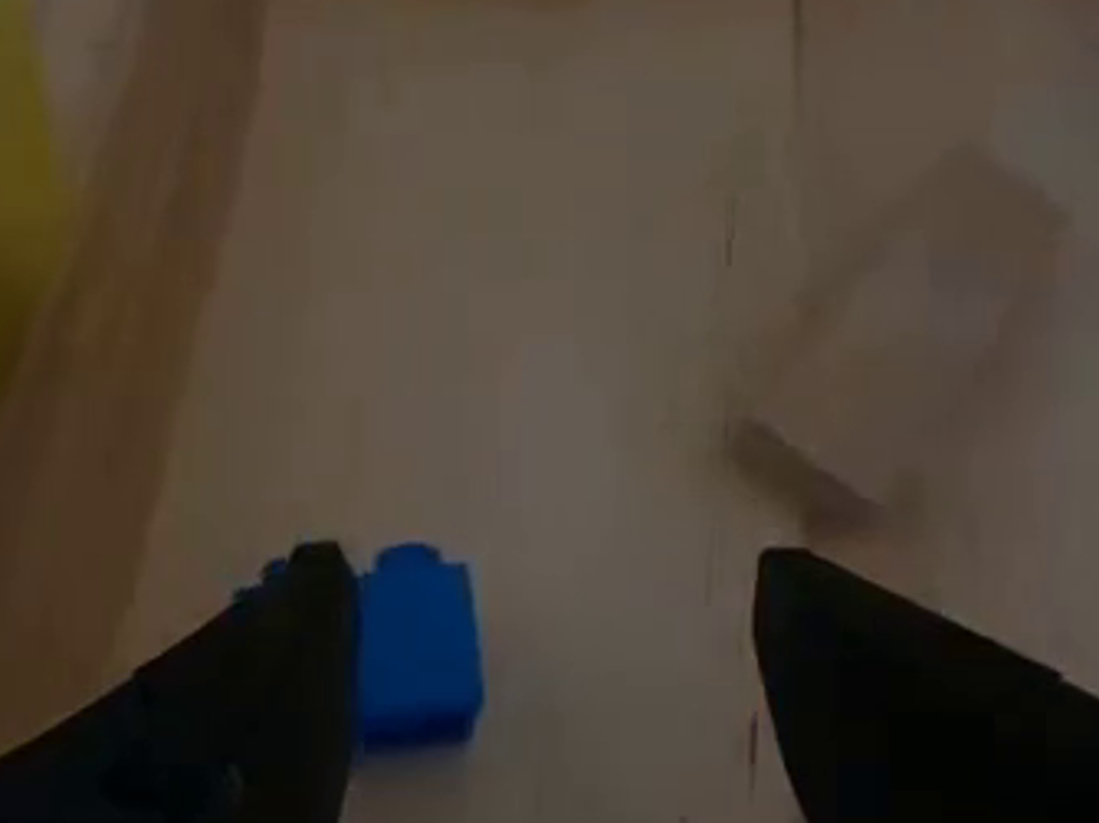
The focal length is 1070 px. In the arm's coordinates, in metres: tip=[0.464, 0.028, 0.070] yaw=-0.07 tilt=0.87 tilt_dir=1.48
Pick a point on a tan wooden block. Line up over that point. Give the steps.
Tan wooden block: pixel (897, 326)
Spot straight below the gripper: (530, 745)
Error right in the image ≈ 0.064 m
Error up in the image ≈ 0.069 m
Image right, in the arm's axes = (cos(yaw), sin(yaw)) = (cos(-0.07), sin(-0.07)) = (0.998, -0.070)
Image up, in the arm's axes = (-sin(yaw), cos(yaw)) = (0.070, 0.998)
Move = error right * image right + error up * image up = 0.064 * (0.998, -0.070) + 0.069 * (0.070, 0.998) = (0.069, 0.064) m
Goal = tip + move = (0.464, 0.028) + (0.069, 0.064) = (0.533, 0.092) m
Distance to move = sqrt(0.069^2 + 0.064^2) = 0.094 m
Already lined up (within 0.02 m)? 0.094 >= 0.02, so no
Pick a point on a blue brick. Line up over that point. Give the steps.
Blue brick: pixel (411, 641)
Spot straight below the gripper: (530, 745)
Error right in the image ≈ -0.018 m
Error up in the image ≈ 0.006 m
Image right, in the arm's axes = (cos(yaw), sin(yaw)) = (cos(-0.07), sin(-0.07)) = (0.998, -0.070)
Image up, in the arm's axes = (-sin(yaw), cos(yaw)) = (0.070, 0.998)
Move = error right * image right + error up * image up = -0.018 * (0.998, -0.070) + 0.006 * (0.070, 0.998) = (-0.018, 0.007) m
Goal = tip + move = (0.464, 0.028) + (-0.018, 0.007) = (0.446, 0.035) m
Distance to move = sqrt((-0.018)^2 + 0.007^2) = 0.019 m
Already lined up (within 0.02 m)? 0.019 < 0.02, so yes
